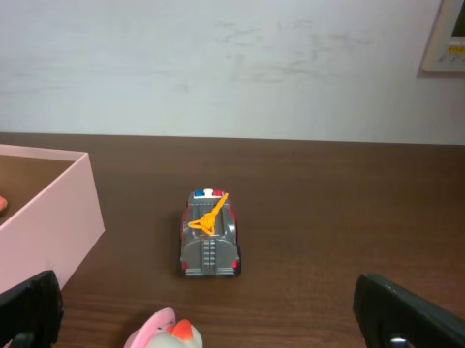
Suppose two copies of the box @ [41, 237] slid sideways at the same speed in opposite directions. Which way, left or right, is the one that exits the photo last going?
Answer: right
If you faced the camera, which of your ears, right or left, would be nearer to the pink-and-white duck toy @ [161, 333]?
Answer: right
